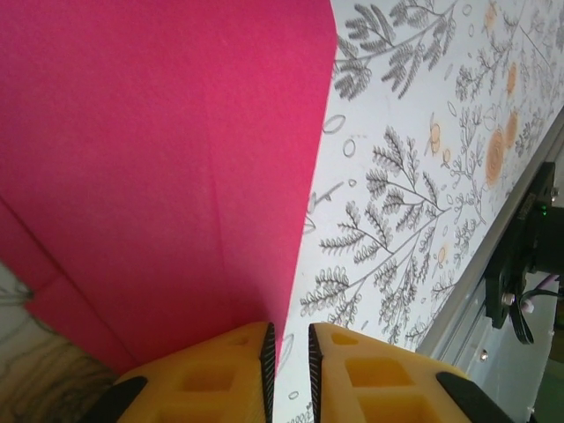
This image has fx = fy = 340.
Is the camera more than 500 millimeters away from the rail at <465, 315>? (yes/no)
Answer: no
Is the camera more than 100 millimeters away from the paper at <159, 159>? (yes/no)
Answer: no
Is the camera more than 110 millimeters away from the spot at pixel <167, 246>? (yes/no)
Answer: no
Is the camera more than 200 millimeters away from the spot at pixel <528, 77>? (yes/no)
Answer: yes
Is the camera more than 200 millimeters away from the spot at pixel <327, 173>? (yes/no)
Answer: no
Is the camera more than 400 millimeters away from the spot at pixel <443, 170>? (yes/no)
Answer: no
